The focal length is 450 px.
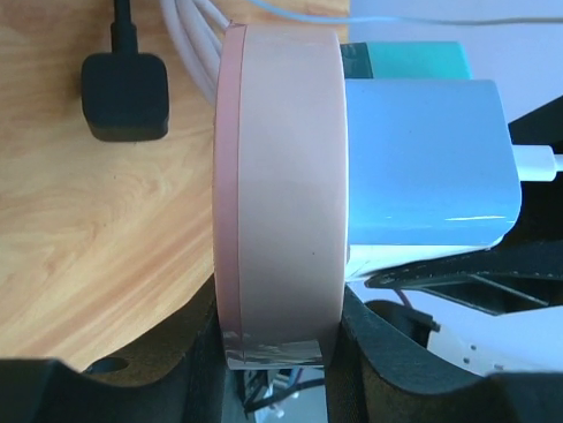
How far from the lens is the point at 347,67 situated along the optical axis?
0.140m

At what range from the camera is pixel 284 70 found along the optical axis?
92mm

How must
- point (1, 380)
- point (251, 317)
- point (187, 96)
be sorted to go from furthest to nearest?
1. point (187, 96)
2. point (251, 317)
3. point (1, 380)

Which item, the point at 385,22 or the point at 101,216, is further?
the point at 385,22

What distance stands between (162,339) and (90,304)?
6.16 inches

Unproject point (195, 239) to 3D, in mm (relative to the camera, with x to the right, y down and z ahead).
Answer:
(-59, 19, 307)

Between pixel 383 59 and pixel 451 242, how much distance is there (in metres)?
0.063

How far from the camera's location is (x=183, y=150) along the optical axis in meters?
0.279

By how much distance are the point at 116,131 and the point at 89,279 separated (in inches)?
3.20

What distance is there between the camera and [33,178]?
0.183 metres

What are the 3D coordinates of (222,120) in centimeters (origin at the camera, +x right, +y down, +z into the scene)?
(-1.1, -1.8, 8.8)

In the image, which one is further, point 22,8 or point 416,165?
point 22,8

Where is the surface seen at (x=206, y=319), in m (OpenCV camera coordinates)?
(-0.016, 0.024, 0.098)

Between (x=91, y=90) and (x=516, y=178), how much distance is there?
6.16 inches

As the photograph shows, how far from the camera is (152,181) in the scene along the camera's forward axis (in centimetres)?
25.5

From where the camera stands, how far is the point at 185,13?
201 millimetres

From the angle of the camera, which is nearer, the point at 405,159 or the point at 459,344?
the point at 405,159

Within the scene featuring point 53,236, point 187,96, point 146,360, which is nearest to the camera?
point 146,360

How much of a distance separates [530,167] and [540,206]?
8.9 centimetres

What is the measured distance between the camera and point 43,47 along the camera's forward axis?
0.587ft

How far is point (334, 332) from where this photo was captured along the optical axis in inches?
3.96

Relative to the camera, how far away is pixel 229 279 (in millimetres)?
91

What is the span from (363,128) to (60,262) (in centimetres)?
16.0
